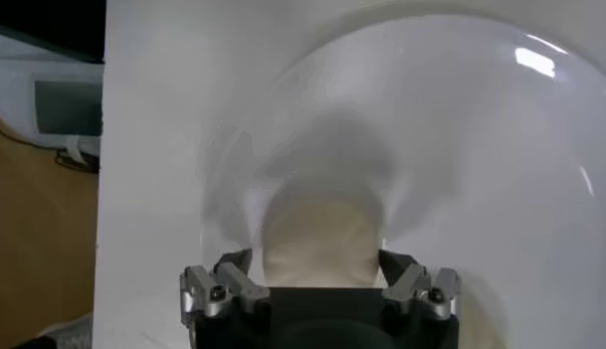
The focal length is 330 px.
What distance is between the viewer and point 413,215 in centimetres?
23.9

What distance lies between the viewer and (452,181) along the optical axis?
23.7cm

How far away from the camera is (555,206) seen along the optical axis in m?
0.23

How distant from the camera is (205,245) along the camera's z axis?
0.24 metres

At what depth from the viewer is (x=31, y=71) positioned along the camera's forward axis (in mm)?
757

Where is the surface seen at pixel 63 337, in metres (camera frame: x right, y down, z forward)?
(-0.713, 0.485, 0.960)

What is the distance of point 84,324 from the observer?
39.80 inches

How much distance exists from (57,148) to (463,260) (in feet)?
2.97

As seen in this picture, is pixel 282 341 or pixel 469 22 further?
pixel 469 22

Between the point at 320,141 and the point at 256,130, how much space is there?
4.5 cm

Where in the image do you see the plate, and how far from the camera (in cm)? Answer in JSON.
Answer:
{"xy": [457, 123], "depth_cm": 23.4}

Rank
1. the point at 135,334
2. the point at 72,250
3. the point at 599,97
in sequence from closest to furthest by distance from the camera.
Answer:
the point at 599,97 → the point at 135,334 → the point at 72,250

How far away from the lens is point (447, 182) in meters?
0.24

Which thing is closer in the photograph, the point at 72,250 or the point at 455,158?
the point at 455,158

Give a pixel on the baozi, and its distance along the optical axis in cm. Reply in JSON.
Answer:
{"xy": [322, 238], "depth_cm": 24.7}

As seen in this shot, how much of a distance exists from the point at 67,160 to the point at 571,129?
102.7 cm

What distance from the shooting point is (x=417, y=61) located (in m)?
0.23

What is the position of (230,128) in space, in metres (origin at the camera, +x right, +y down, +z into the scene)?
(-0.054, -0.034, 0.244)

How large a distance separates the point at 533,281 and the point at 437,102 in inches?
5.78
